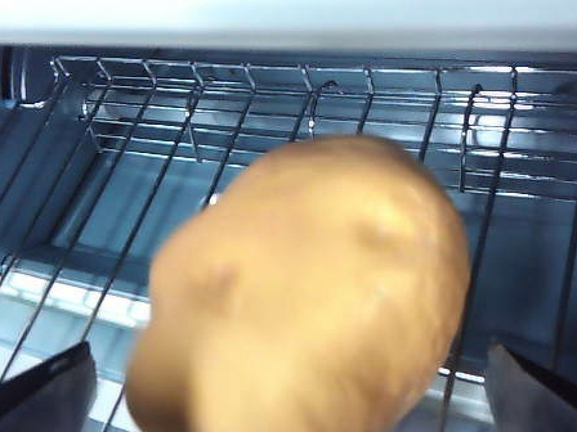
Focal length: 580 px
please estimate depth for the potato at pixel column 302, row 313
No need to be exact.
97 millimetres or so.

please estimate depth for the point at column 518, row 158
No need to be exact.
244 millimetres or so.

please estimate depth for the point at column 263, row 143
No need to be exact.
278 millimetres or so.

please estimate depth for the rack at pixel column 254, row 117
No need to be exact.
280 millimetres or so.

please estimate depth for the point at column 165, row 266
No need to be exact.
114 millimetres or so.

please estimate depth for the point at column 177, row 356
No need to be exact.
101 millimetres or so.

